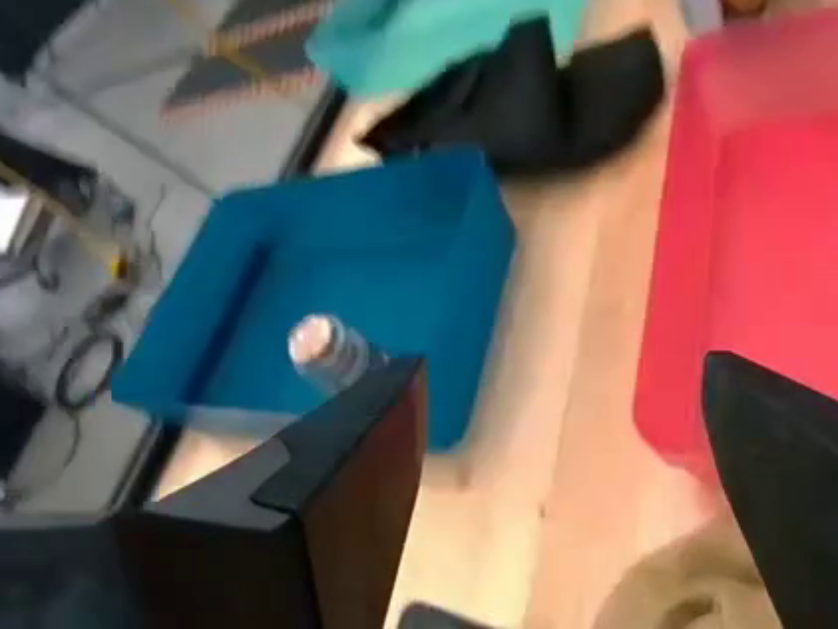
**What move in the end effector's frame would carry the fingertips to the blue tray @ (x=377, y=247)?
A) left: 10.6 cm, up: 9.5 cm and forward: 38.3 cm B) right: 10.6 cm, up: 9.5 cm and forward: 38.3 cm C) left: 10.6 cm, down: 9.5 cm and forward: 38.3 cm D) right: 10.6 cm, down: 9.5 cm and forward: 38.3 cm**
C) left: 10.6 cm, down: 9.5 cm and forward: 38.3 cm

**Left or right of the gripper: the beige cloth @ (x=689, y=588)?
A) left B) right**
B) right

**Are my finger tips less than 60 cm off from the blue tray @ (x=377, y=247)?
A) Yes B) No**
A) Yes

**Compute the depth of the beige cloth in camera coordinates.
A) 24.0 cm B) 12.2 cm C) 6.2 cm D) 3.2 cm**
A) 24.0 cm

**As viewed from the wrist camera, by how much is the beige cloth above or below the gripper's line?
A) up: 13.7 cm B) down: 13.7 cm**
B) down: 13.7 cm

